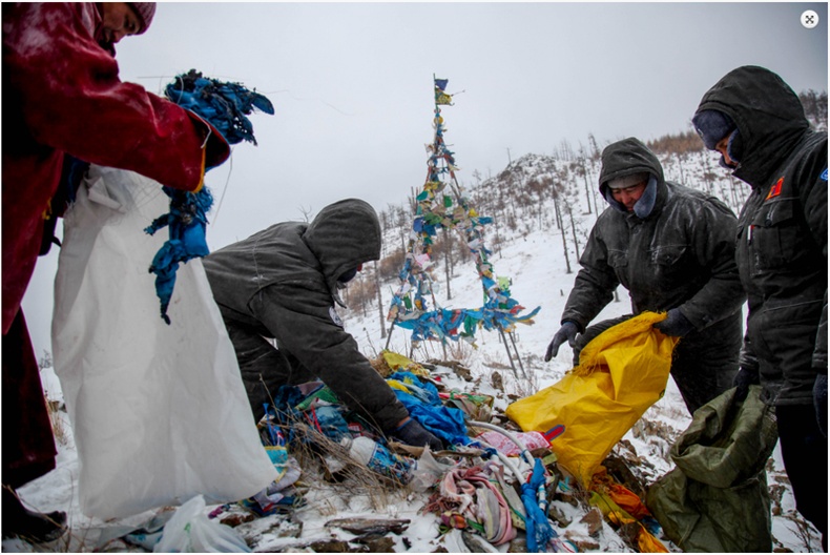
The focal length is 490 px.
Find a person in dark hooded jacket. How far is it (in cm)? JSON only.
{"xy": [781, 260], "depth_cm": 136.9}
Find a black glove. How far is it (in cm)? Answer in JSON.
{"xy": [416, 435], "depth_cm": 169.6}
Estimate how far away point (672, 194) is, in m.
2.026
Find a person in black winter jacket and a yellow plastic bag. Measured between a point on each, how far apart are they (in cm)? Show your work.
Person in black winter jacket: at (661, 270), depth: about 198.8 cm
Yellow plastic bag: at (601, 394), depth: about 182.1 cm
Difference across the image: about 55.3 cm
Depth difference = 198.8 - 182.1 = 16.7 cm
Distance = sqrt(difference across the image^2 + depth difference^2) = sqrt(55.3^2 + 16.7^2) = 57.8 cm
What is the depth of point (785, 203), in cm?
135.8
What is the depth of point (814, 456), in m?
1.326
